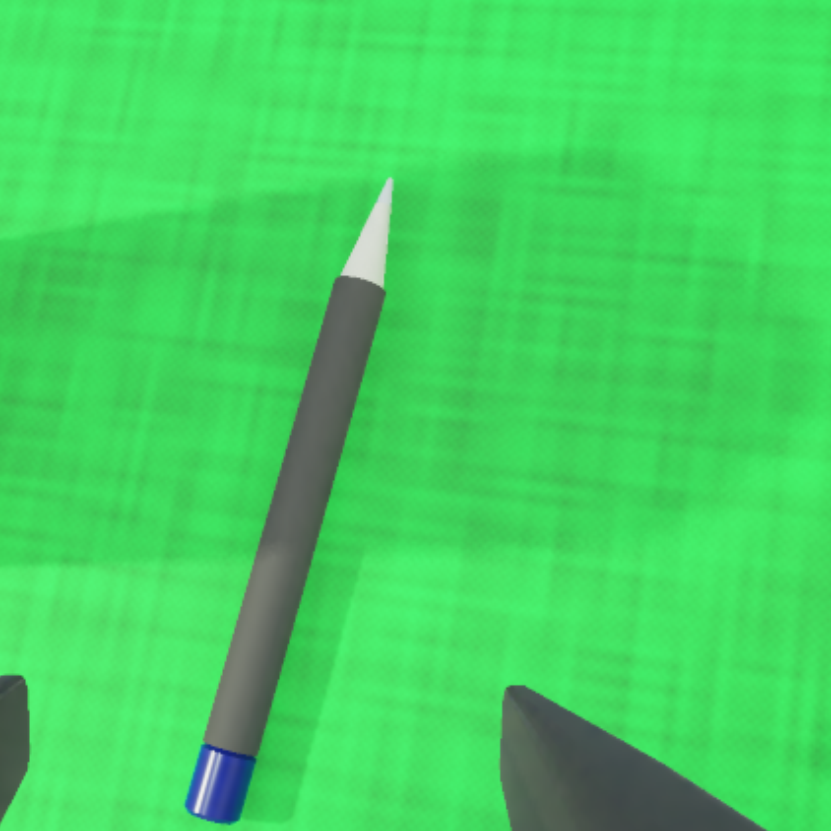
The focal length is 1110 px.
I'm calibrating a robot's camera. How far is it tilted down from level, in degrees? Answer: 74 deg
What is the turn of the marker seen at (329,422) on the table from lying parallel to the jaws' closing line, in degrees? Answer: 76 deg
